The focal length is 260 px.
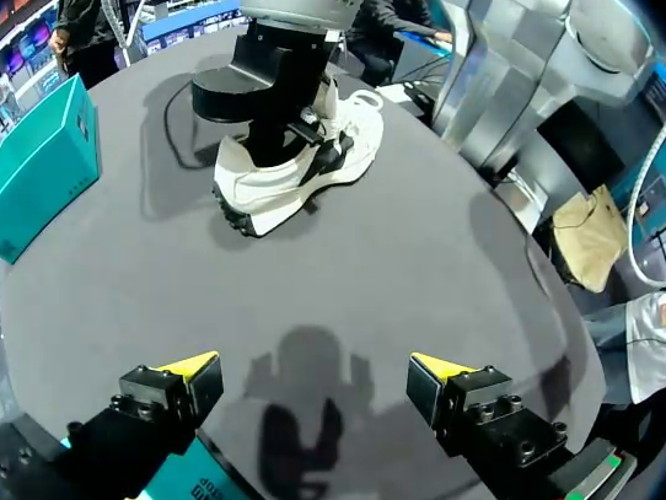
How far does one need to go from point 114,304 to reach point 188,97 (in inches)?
17.88

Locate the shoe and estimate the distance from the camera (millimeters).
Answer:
(311, 167), 289 millimeters

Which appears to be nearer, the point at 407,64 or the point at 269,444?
the point at 269,444

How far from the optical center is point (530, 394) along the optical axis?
27.1 centimetres

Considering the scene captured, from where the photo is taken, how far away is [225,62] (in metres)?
0.529

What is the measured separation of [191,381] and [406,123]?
1.795 feet

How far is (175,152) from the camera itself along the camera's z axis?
36.2 centimetres

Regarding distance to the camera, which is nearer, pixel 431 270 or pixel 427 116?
pixel 431 270

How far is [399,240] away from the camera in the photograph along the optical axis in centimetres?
34.8

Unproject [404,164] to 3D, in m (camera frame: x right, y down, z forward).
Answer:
(0.123, -0.148, 0.419)

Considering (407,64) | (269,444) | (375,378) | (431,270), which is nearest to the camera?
(269,444)

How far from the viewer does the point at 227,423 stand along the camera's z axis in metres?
0.216

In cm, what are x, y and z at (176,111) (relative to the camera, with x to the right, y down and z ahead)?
(-32.2, -29.6, 41.4)

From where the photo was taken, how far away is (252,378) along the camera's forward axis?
0.800 ft

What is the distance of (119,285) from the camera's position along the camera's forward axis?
0.256 metres

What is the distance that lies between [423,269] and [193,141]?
1.389 feet

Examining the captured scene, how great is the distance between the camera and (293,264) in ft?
1.015

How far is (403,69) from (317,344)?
53.87 inches
